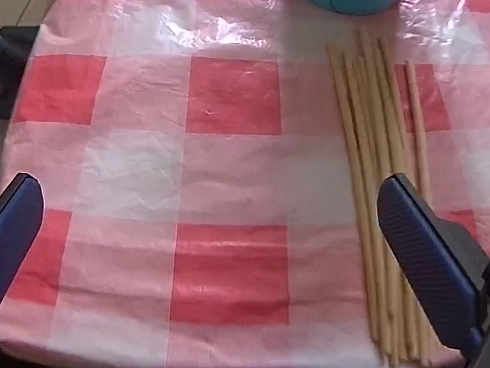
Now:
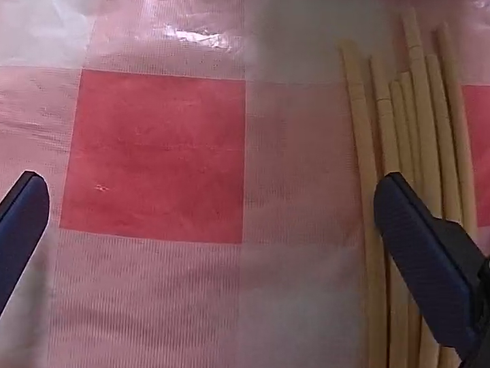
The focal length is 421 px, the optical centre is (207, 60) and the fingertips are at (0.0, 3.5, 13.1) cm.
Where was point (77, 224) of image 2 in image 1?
[196, 130]
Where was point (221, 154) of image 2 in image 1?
[268, 95]
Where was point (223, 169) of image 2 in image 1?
[270, 102]
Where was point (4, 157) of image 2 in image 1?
[148, 100]
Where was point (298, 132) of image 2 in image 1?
[307, 86]
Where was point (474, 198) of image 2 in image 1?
[402, 120]
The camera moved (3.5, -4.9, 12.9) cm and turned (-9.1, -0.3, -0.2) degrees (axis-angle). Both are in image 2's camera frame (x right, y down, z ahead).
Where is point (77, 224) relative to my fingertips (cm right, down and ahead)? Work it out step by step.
In image 1: (196, 130)
Lens distortion: too large to triangulate
Depth ≈ 11.9 cm
Right of the camera ≈ -4.0 cm
Down from the camera ≈ 5.1 cm
Offset = (right, down, depth) - fingertips = (-4.0, 5.1, 11.9) - (0.0, 3.5, 13.1) = (-4.0, 1.6, -1.2) cm
If I closed now, would that point be between the fingertips? maybe
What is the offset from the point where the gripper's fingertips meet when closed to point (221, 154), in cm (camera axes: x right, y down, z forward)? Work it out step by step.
In image 1: (268, 95)
Lens distortion: small
Corrected for the turn = (268, 95) rotated by (9.1, 0.3, 0.2) degrees = (270, 28)
Disparity in y = 28 - 154 = -126 px
Pixels from centre = 28 - 60 = -32 px
Depth = (focal length × move down - pixels from centre × move ahead) / disparity = (421 × (-4.9) - (-32) × 12.9) / (-126) = (-2062.9 - (-412.8)) / (-126) = -1650.1 / (-126) = 13.1 cm
Right of the camera = (x - centre x) × depth / focal length = (221 - 207) × 13.1 / 421 = 0.4 cm
Down from the camera = (y - centre y) × depth / focal length = (154 - 60) × 13.1 / 421 = 2.9 cm
Offset = (right, down, depth) - fingertips = (0.4, 2.9, 13.1) - (0.0, 3.5, 13.1) = (0.4, -0.6, 0.0) cm
If I closed now, would that point be between the fingertips? yes
